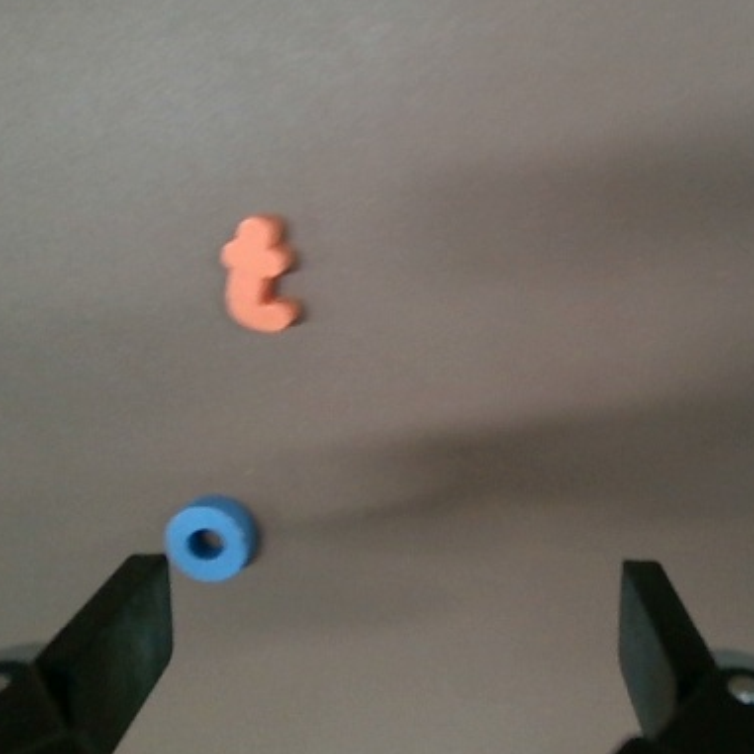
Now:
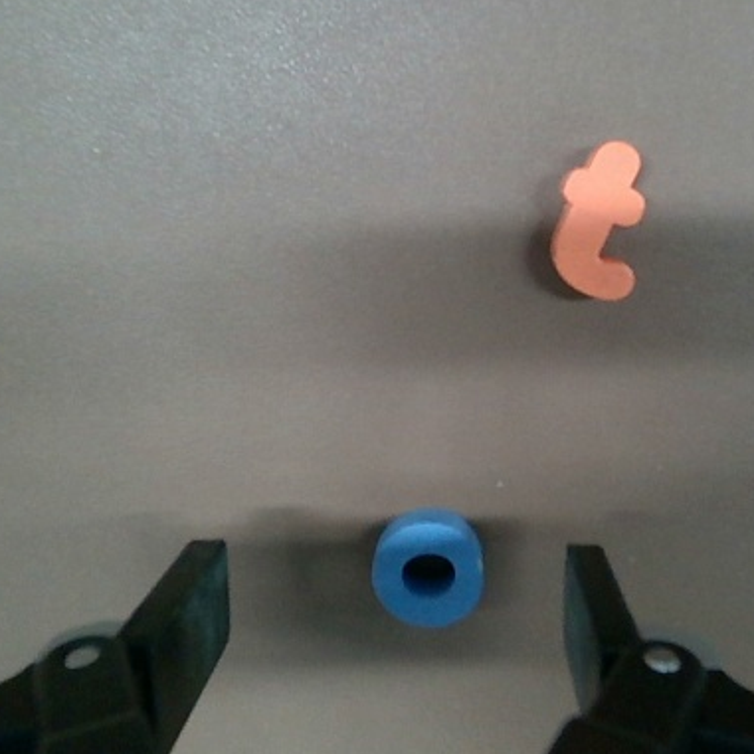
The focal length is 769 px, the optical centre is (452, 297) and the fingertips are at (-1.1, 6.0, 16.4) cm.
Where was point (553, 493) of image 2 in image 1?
[287, 472]
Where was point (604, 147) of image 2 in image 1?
[244, 223]
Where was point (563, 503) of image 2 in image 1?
[297, 478]
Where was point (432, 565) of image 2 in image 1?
[207, 536]
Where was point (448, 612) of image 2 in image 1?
[226, 567]
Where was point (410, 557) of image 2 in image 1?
[189, 533]
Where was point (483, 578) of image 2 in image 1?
[252, 539]
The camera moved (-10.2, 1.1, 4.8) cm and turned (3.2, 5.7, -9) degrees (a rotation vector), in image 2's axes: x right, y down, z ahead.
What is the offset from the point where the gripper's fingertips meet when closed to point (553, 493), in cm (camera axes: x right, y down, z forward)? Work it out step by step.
In image 1: (287, 472)
Lens distortion: small
Corrected for the turn = (287, 472) rotated by (-3.2, -5.7, 9) degrees = (172, 488)
Parallax in x = 172 − 553 = -381 px
Pixels from centre = 172 − 452 = -280 px
Depth = (focal length × move right − pixels from centre × move ahead) ÷ parallax = (769 × (-10.2) − (-280) × 4.8) ÷ (-381) = (-7843.8 − (-1344)) ÷ (-381) = -6499.8 ÷ (-381) = 17.1 cm
Right of the camera = (x − centre x) × depth ÷ focal length = (553 − 452) × 17.1 ÷ 769 = 2.2 cm
Down from the camera = (y − centre y) × depth ÷ focal length = (493 − 297) × 17.1 ÷ 769 = 4.4 cm
From the fingertips = (right, down, depth) − fingertips = (2.2, 4.4, 17.1) − (-1.1, 6.0, 16.4) = (3.3, -1.6, 0.7) cm
Between the fingers? maybe
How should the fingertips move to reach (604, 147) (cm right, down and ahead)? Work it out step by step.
In image 1: (244, 223)
Lens distortion: small
Corrected for the turn = (244, 223) rotated by (-3.2, -5.7, 9) degrees = (172, 226)
Parallax in x = 172 − 604 = -432 px
Pixels from centre = 172 − 452 = -280 px
Depth = (focal length × move right − pixels from centre × move ahead) ÷ parallax = (769 × (-10.2) − (-280) × 4.8) ÷ (-432) = (-7843.8 − (-1344)) ÷ (-432) = -6499.8 ÷ (-432) = 15.0 cm
Right of the camera = (x − centre x) × depth ÷ focal length = (604 − 452) × 15.0 ÷ 769 = 3.0 cm
Down from the camera = (y − centre y) × depth ÷ focal length = (147 − 297) × 15.0 ÷ 769 = -2.9 cm
From the fingertips = (right, down, depth) − fingertips = (3.0, -2.9, 15.0) − (-1.1, 6.0, 16.4) = (4.1, -8.9, -1.4) cm
Between the fingers? no
